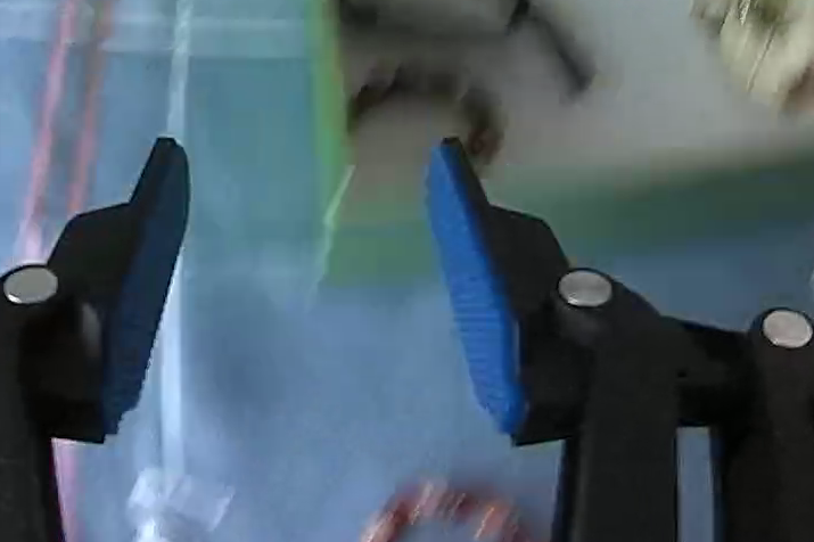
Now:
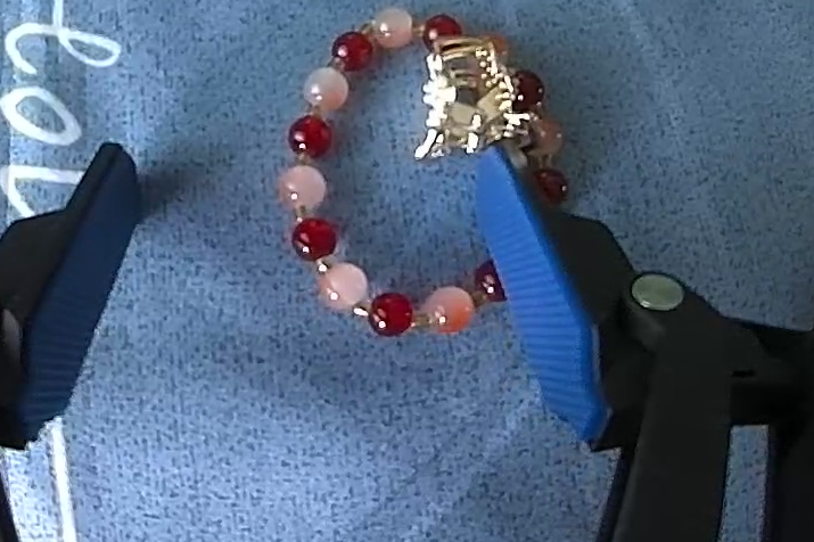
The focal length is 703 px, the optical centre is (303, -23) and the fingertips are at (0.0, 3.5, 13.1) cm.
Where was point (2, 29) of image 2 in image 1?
[124, 491]
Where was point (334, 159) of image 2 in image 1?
out of view
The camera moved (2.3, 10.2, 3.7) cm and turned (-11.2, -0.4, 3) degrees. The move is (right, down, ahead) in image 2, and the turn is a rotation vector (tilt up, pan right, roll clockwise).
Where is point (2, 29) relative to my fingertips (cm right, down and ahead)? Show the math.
Same point in image 1: (124, 491)
Lens distortion: too large to triangulate
Depth by eye: about 14.2 cm
Right of the camera: about -6.5 cm
Down from the camera: about 1.1 cm
From the fingertips = (right, down, depth) - fingertips = (-6.5, 1.1, 14.2) - (0.0, 3.5, 13.1) = (-6.5, -2.4, 1.1) cm
Between the fingers? no
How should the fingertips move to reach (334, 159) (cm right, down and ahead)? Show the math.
Same point in image 1: out of view, so can't triangulate
Depth by eye: about 12.9 cm
Right of the camera = (x - centre x) * depth / focal length = (334 - 303) * 12.9 / 703 = 0.6 cm
Down from the camera = (y - centre y) * depth / focal length = (159 - (-23)) * 12.9 / 703 = 3.3 cm
From the fingertips = (right, down, depth) - fingertips = (0.6, 3.3, 12.9) - (0.0, 3.5, 13.1) = (0.6, -0.2, -0.2) cm
Between the fingers? yes
